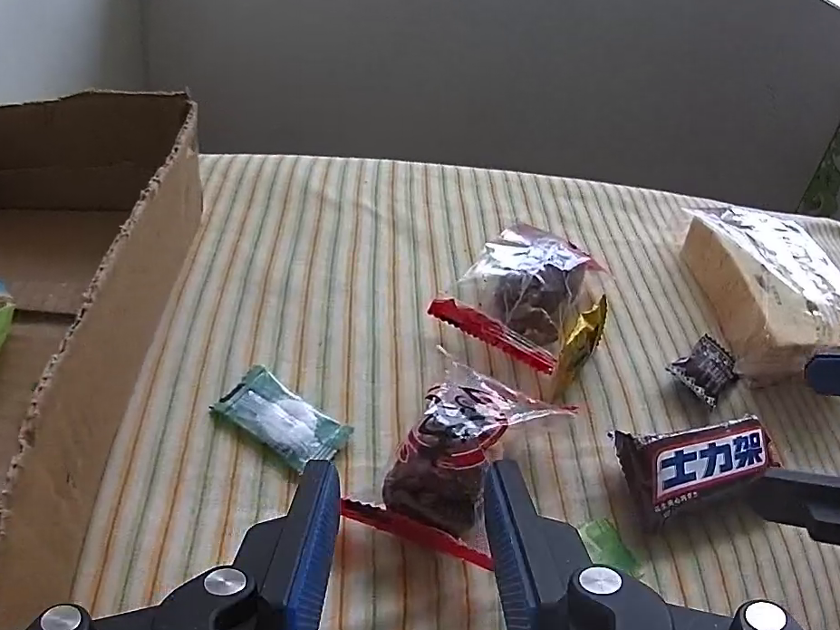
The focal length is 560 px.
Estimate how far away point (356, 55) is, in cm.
64.6
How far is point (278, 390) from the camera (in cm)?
19.3
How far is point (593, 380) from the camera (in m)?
0.22
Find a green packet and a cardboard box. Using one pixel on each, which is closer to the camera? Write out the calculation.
Green packet: at (258, 407), depth ~ 18.6 cm
Cardboard box: at (72, 198), depth ~ 24.8 cm
Compare the depths: 18.6 < 24.8
Answer: green packet
